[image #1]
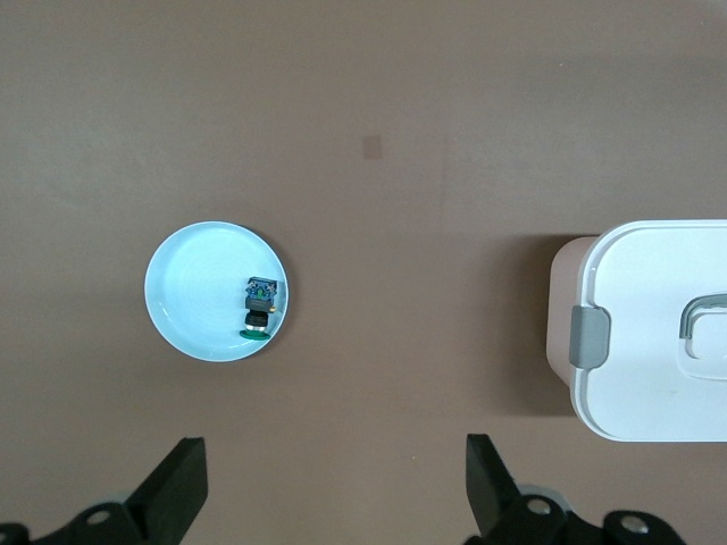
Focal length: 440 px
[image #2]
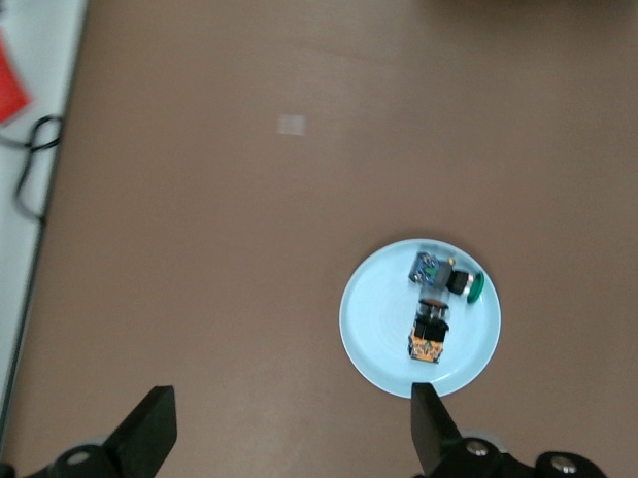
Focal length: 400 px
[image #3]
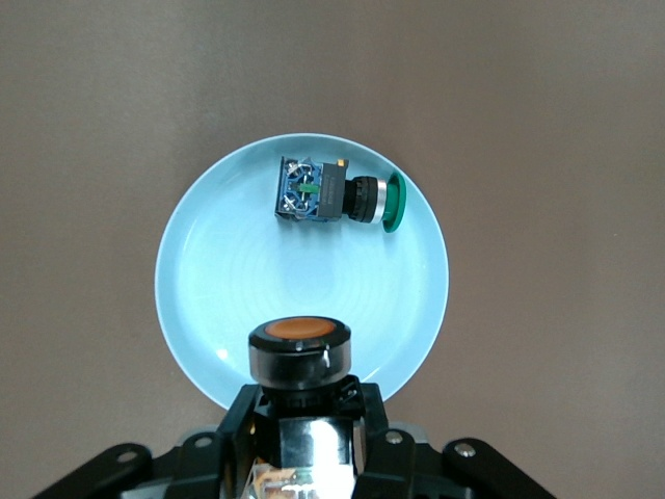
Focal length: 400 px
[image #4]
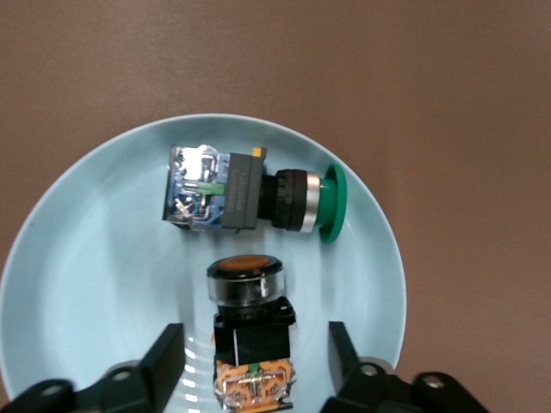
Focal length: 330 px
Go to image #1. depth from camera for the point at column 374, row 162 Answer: The distance between the lens and the point at column 374, row 162 is 565 millimeters.
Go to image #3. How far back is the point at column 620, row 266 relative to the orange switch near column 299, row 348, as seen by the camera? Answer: Seen from the camera, the point at column 620, row 266 lies further off than the orange switch near column 299, row 348 by about 188 millimeters.
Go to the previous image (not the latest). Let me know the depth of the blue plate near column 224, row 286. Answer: Along the camera's viewing axis, the blue plate near column 224, row 286 is 252 millimeters out.
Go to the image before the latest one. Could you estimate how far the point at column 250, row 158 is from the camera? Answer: Seen from the camera, the point at column 250, row 158 lies at a depth of 243 millimeters.
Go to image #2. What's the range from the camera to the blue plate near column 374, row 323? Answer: The estimated depth of the blue plate near column 374, row 323 from the camera is 467 millimeters.
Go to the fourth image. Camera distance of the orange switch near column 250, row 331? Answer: The orange switch near column 250, row 331 has a depth from the camera of 144 millimeters.
